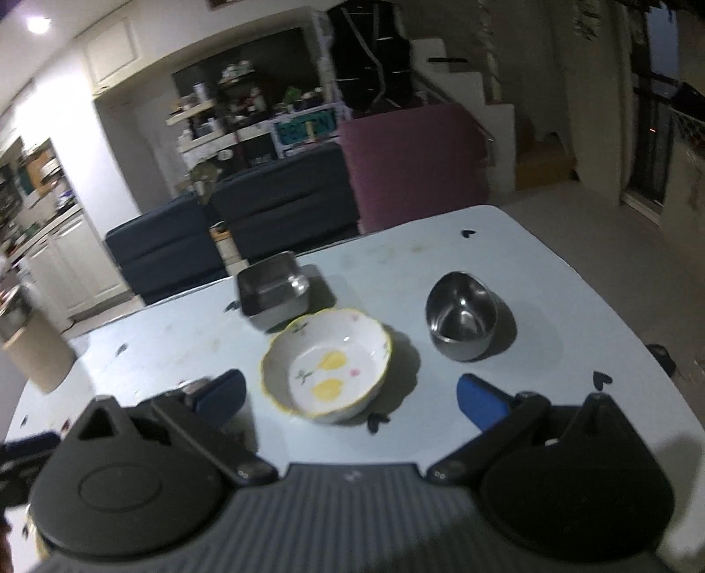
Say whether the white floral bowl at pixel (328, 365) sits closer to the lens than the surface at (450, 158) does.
yes
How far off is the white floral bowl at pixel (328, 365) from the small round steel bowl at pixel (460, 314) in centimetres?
Around 18.5 centimeters, point to point.
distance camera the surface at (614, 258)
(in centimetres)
Somewhere near 148.1 centimeters.
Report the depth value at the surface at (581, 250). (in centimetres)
About 159.5 centimeters from the camera.
